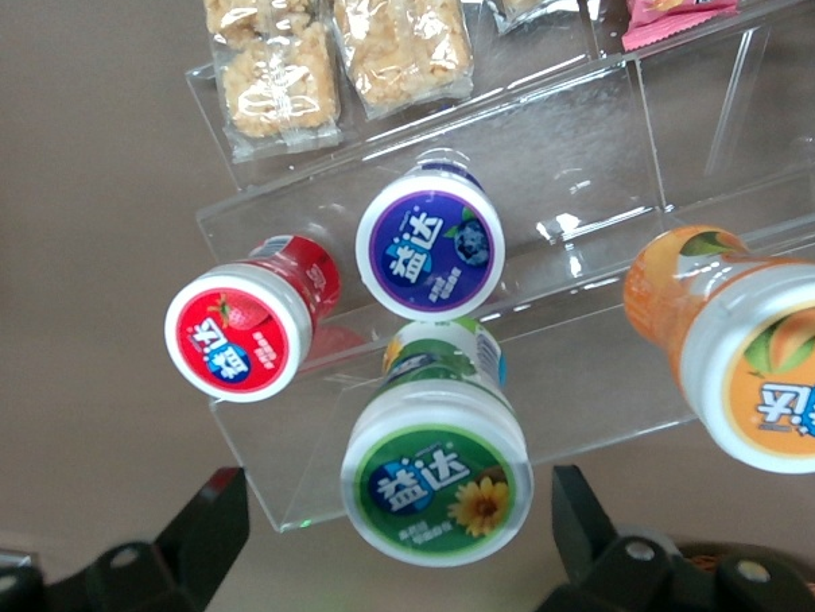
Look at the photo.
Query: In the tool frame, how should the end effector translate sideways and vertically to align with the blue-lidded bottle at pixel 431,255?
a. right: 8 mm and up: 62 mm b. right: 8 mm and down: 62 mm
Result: a. right: 8 mm and up: 62 mm
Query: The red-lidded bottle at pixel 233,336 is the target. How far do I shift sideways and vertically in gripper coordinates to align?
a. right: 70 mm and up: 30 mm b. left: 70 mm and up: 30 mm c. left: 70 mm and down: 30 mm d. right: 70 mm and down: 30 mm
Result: b. left: 70 mm and up: 30 mm
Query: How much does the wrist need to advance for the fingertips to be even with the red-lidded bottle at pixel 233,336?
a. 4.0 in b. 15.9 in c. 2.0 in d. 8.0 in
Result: c. 2.0 in
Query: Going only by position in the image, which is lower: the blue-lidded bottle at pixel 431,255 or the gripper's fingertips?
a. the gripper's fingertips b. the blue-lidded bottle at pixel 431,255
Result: a. the gripper's fingertips
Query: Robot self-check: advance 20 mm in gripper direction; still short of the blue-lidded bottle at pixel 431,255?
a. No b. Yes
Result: b. Yes
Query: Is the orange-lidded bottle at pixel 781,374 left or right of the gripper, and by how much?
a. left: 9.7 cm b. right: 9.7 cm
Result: b. right: 9.7 cm
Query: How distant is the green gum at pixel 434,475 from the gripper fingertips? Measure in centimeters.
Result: 1.4 cm
